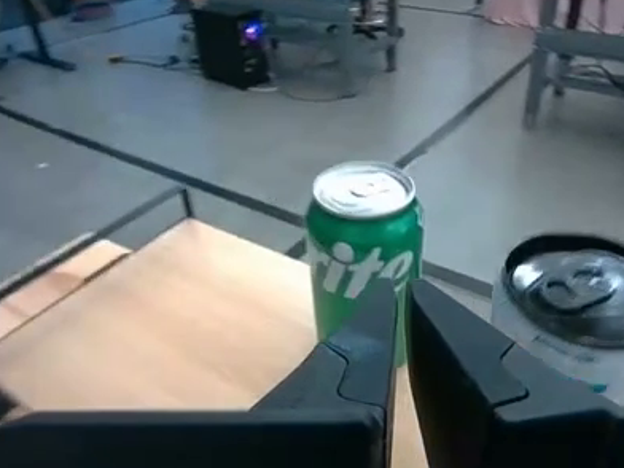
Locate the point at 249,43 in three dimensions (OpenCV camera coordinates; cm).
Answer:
(-38.3, -118.2, 321.8)

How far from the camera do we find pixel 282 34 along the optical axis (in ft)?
11.299

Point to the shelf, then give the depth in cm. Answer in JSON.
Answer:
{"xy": [158, 331], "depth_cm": 37.4}

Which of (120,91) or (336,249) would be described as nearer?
(336,249)

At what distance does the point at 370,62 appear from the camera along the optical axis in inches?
138.28

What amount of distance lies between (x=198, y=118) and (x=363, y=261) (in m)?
2.953

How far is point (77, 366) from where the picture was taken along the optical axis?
1.160ft

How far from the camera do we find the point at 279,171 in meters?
2.501

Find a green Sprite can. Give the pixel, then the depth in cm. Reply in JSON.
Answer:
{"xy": [365, 253], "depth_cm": 26.0}

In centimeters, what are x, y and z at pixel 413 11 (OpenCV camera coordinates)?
(93.8, -205.6, 464.1)

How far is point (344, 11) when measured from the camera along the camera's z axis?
119.69 inches

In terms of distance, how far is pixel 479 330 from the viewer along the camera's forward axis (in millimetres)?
77

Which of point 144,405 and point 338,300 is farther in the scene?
point 144,405

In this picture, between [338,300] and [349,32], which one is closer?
[338,300]

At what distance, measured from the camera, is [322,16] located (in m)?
3.122

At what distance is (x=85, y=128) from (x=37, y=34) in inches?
54.15

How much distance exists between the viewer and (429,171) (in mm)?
2402

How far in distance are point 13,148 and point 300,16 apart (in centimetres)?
178.6

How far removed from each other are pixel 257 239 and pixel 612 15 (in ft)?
7.827
